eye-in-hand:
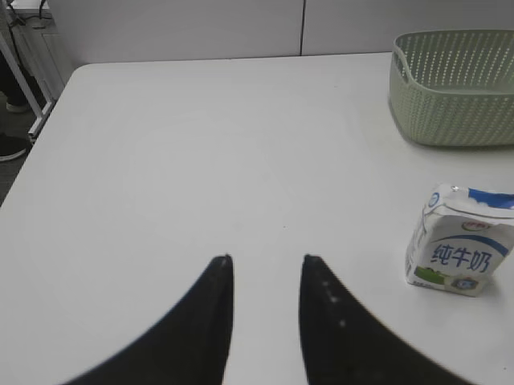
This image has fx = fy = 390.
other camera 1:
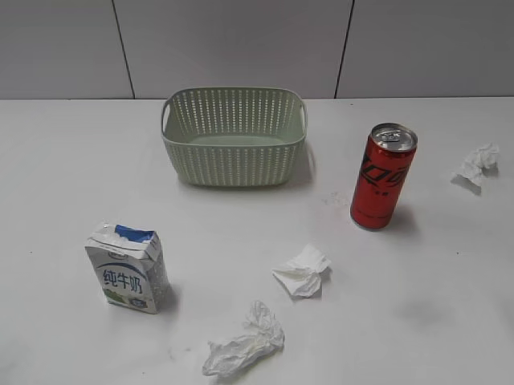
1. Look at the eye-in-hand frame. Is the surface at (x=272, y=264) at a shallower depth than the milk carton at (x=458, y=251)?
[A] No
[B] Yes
[A]
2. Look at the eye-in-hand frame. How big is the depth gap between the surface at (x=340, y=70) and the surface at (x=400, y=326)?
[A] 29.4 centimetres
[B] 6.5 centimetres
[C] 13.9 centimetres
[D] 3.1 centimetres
[A]
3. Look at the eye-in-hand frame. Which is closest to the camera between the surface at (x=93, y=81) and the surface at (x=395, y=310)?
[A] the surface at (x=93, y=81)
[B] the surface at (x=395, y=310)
[B]
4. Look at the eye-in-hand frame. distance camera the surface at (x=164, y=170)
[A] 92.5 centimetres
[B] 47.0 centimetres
[B]
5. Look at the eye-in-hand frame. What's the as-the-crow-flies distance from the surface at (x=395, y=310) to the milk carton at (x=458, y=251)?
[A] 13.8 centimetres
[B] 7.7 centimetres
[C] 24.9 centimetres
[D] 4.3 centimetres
[B]
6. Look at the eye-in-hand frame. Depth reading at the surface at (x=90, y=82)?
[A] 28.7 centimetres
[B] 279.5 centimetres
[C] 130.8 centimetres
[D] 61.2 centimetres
[D]
